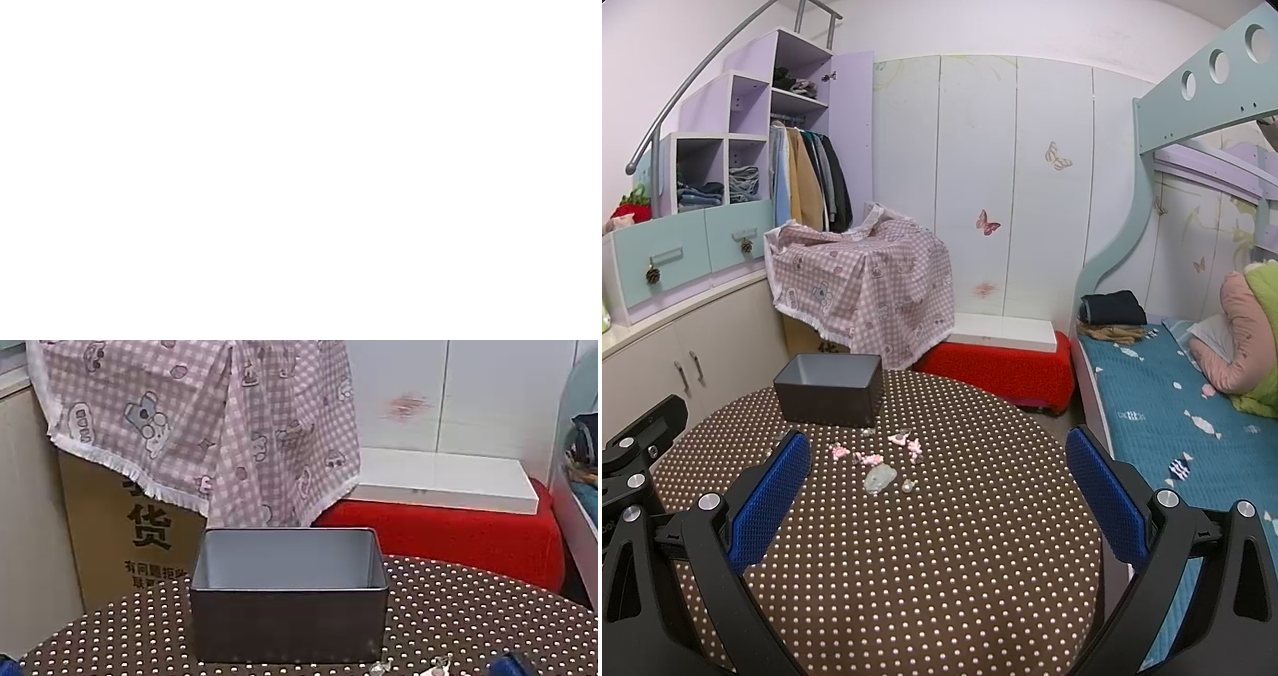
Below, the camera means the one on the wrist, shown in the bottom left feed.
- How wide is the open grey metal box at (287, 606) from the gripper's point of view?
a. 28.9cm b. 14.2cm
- b.
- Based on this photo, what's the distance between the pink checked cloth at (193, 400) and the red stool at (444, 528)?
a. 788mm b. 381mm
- a.
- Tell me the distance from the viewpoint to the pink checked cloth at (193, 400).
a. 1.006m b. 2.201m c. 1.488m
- a.
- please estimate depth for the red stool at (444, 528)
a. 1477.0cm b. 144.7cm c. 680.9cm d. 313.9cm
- b.
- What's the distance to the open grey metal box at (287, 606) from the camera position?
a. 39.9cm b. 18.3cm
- a.
